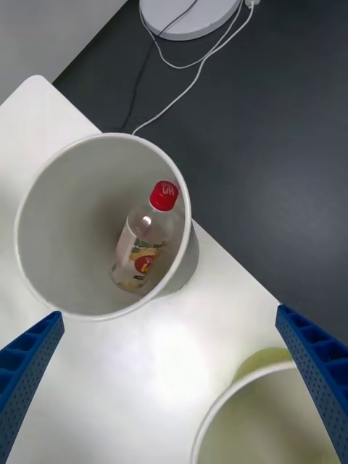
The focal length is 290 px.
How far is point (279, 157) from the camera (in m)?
1.259
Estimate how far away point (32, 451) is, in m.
0.496
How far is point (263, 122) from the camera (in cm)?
131.3
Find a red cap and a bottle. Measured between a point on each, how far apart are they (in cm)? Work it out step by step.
Red cap: pixel (163, 196), depth ≈ 33.9 cm
Bottle: pixel (143, 235), depth ≈ 37.4 cm
Gap across the image ≈ 5.5 cm
Depth gap = 37.4 - 33.9 = 3.5 cm
Straight-line distance = sqrt(gap across the image^2 + depth gap^2) = sqrt(5.5^2 + 3.5^2) = 6.5 cm
